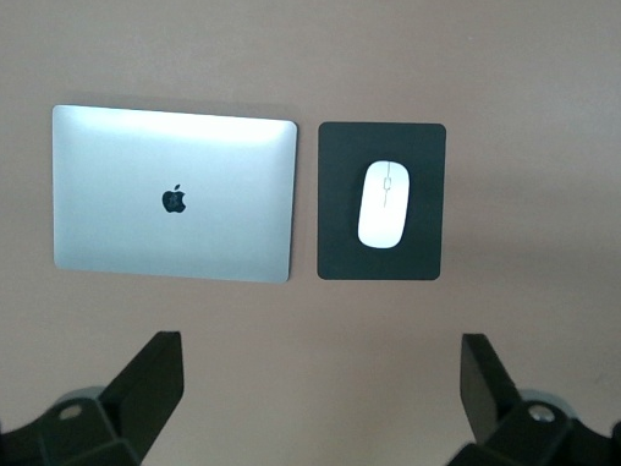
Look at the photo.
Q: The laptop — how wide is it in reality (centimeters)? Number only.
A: 21.1
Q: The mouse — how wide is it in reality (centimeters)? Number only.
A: 5.7
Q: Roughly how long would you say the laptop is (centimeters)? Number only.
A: 30.6
